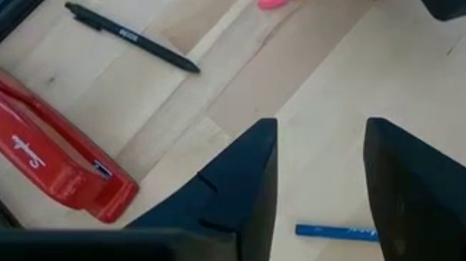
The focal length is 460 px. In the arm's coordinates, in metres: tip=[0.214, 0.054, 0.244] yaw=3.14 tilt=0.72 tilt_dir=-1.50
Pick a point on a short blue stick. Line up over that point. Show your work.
Short blue stick: at (338, 231)
Going straight down, the gripper lands at: (314, 214)
Offset right in the image ~ 0.017 m
Offset up in the image ~ -0.013 m
Image right, in the arm's axes = (cos(yaw), sin(yaw)) = (cos(3.14), sin(3.14)) = (-1.000, 0.002)
Image up, in the arm's axes = (-sin(yaw), cos(yaw)) = (-0.002, -1.000)
Move = offset right * image right + offset up * image up = 0.017 * (-1.000, 0.002) + (-0.013) * (-0.002, -1.000) = (-0.017, 0.013) m
Goal = tip + move = (0.214, 0.054) + (-0.017, 0.013) = (0.197, 0.067) m
Distance to move = sqrt((-0.017)**2 + 0.013**2) = 0.021 m
Lined up before the move (within 0.02 m)? 0.021 >= 0.02, so no
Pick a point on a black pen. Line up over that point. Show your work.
Black pen: at (133, 33)
Going straight down, the gripper lands at: (314, 214)
Offset right in the image ~ -0.156 m
Offset up in the image ~ 0.154 m
Image right, in the arm's axes = (cos(yaw), sin(yaw)) = (cos(3.14), sin(3.14)) = (-1.000, 0.002)
Image up, in the arm's axes = (-sin(yaw), cos(yaw)) = (-0.002, -1.000)
Move = offset right * image right + offset up * image up = -0.156 * (-1.000, 0.002) + 0.154 * (-0.002, -1.000) = (0.156, -0.154) m
Goal = tip + move = (0.214, 0.054) + (0.156, -0.154) = (0.370, -0.100) m
Distance to move = sqrt(0.156**2 + (-0.154)**2) = 0.219 m
Lined up before the move (within 0.02 m)? 0.219 >= 0.02, so no
